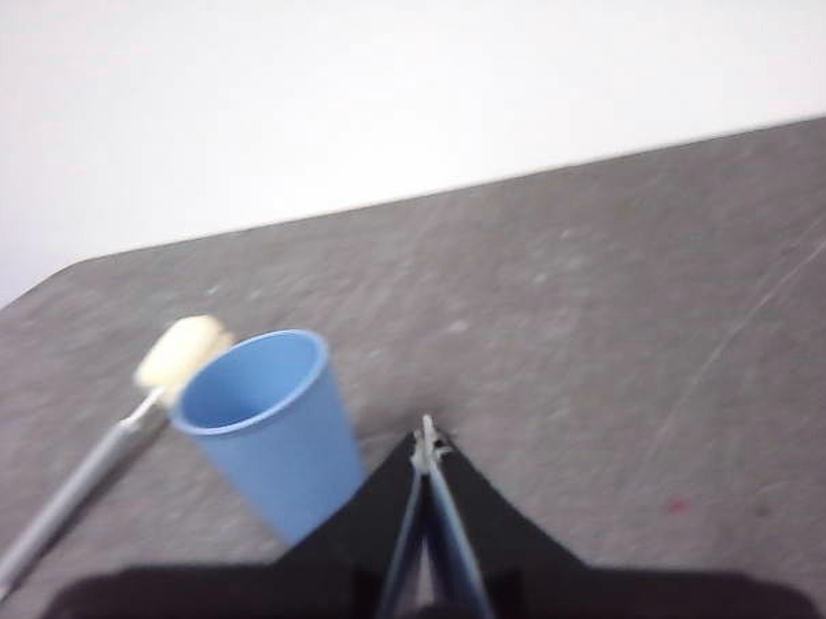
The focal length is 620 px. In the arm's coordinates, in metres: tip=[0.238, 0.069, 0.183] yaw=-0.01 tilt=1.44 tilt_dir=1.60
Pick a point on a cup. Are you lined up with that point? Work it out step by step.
Cup: pixel (273, 423)
Where the gripper would land if it went straight down: below the image
Error right in the image ~ -0.090 m
Error up in the image ~ 0.124 m
Image right, in the arm's axes = (cos(yaw), sin(yaw)) = (cos(-0.01), sin(-0.01)) = (1.000, -0.010)
Image up, in the arm's axes = (-sin(yaw), cos(yaw)) = (0.010, 1.000)
Move = error right * image right + error up * image up = -0.090 * (1.000, -0.010) + 0.124 * (0.010, 1.000) = (-0.089, 0.125) m
New position = tip + move = (0.238, 0.069) + (-0.089, 0.125) = (0.149, 0.194) m
Distance to move = sqrt((-0.089)**2 + 0.125**2) = 0.153 m
Lined up (within 0.02 m)? 0.153 >= 0.02, so no
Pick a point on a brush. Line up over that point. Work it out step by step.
Brush: pixel (109, 445)
Where the gripper would land if it went straight down: below the image
Error right in the image ~ -0.287 m
Error up in the image ~ 0.262 m
Image right, in the arm's axes = (cos(yaw), sin(yaw)) = (cos(-0.01), sin(-0.01)) = (1.000, -0.010)
Image up, in the arm's axes = (-sin(yaw), cos(yaw)) = (0.010, 1.000)
Move = error right * image right + error up * image up = -0.287 * (1.000, -0.010) + 0.262 * (0.010, 1.000) = (-0.284, 0.265) m
New position = tip + move = (0.238, 0.069) + (-0.284, 0.265) = (-0.046, 0.334) m
Distance to move = sqrt((-0.284)**2 + 0.265**2) = 0.388 m
Lined up before the move (within 0.02 m)? 0.388 >= 0.02, so no
